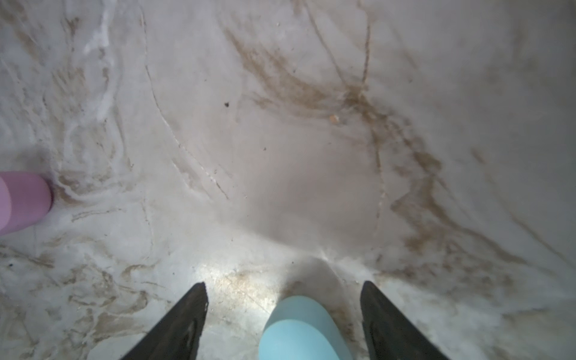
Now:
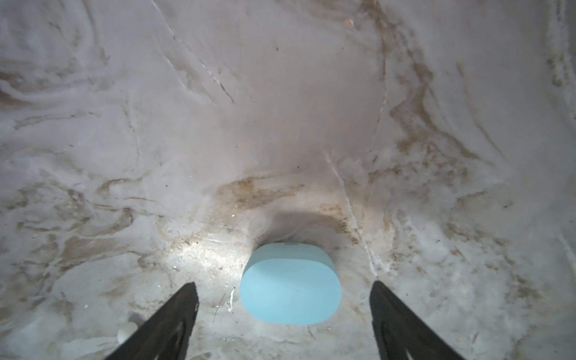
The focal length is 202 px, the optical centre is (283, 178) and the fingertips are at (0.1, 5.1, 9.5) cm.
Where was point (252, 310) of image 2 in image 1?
out of view
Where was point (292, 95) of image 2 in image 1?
[281, 191]
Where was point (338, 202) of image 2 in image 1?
[340, 304]
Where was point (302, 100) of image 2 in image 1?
[293, 195]
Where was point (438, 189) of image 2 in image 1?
[470, 300]
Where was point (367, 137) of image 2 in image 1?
[367, 234]
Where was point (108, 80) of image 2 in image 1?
[132, 183]
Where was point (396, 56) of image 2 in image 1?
[391, 146]
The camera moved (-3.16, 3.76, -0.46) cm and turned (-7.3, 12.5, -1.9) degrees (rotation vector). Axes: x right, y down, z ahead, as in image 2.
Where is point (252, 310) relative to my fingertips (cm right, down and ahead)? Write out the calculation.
In image 1: out of view, so can't triangulate
Depth by eye ≈ 11.7 cm
Right of the camera ≈ -1.8 cm
Down from the camera ≈ 7.1 cm
Offset = (right, down, depth) - fingertips = (-1.8, 7.1, 11.7) - (0.1, 5.1, 9.5) = (-1.9, 2.0, 2.2) cm
Would closing now pinch that exact spot? no
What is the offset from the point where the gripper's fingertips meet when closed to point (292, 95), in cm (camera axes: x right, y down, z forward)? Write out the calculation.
In image 1: (281, 191)
Lens distortion: small, but non-square pixels can throw off triangulation
Depth by eye ≈ 12.0 cm
Right of the camera ≈ 0.5 cm
Down from the camera ≈ -4.6 cm
Offset = (right, down, depth) - fingertips = (0.5, -4.6, 12.0) - (0.1, 5.1, 9.5) = (0.4, -9.7, 2.5) cm
Would closing now pinch that exact spot? no
